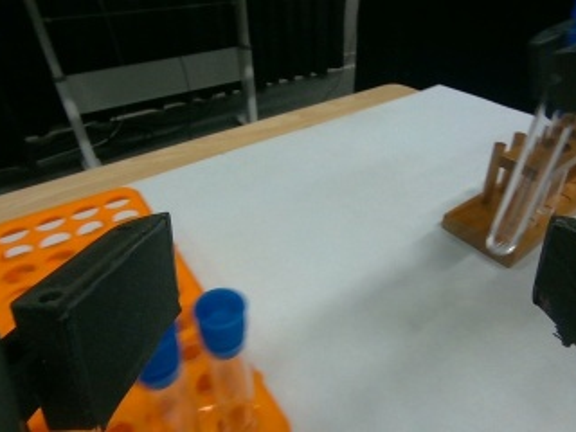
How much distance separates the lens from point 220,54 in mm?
1778

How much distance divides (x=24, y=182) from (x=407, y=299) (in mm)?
1844

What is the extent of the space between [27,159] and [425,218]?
1582mm

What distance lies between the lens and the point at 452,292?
27.7 centimetres

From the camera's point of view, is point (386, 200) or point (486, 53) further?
point (486, 53)

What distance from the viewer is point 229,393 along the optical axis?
0.143 m

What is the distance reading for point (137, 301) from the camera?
7.7cm

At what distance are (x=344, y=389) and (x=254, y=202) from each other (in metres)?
0.205

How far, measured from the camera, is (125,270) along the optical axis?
0.072 metres

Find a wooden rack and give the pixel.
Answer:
(571,168)

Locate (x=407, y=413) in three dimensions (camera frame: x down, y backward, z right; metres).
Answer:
(0.109, -0.211, 0.067)

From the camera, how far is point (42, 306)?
0.058 m

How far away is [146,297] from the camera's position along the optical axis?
0.079 meters

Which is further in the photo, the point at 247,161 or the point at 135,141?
the point at 135,141

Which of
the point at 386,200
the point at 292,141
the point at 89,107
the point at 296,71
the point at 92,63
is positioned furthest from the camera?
the point at 296,71

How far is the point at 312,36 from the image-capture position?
7.937ft

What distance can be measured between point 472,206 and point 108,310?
13.12 inches

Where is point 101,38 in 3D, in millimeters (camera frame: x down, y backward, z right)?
(-755, -1721, -787)
